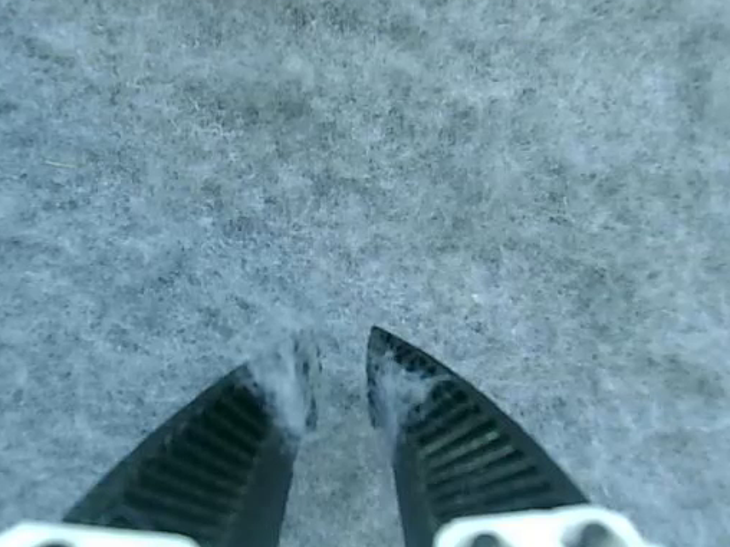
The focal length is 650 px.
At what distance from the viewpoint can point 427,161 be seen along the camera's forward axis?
13.3 centimetres

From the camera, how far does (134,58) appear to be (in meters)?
0.132

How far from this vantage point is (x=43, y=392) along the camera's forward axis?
0.428 ft

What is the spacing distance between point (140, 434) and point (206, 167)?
0.056 m

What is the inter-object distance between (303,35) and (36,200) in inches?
2.55

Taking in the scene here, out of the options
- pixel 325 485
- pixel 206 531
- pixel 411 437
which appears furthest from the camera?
pixel 325 485

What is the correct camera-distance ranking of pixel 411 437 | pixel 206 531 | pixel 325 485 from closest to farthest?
pixel 206 531, pixel 411 437, pixel 325 485

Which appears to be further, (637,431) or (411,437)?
(637,431)

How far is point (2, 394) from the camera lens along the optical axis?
0.130 metres

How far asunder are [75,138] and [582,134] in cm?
10.4

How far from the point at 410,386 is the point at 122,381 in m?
0.059

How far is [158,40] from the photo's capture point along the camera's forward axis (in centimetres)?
13.2

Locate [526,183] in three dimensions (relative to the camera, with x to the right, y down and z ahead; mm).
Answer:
(33, -19, 134)

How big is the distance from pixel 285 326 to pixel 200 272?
21 mm

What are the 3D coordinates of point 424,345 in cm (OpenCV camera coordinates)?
(1.2, 1.5, 13.3)

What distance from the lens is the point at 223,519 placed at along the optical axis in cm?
8.3

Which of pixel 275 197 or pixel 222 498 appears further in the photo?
pixel 275 197

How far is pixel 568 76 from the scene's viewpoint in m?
0.134

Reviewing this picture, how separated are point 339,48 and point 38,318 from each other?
8.3 centimetres

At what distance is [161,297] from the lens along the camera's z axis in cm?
13.1

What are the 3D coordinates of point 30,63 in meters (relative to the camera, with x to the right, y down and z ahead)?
(-0.069, -0.044, 0.131)

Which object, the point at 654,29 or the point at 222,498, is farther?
the point at 654,29

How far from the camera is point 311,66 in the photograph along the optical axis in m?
0.133
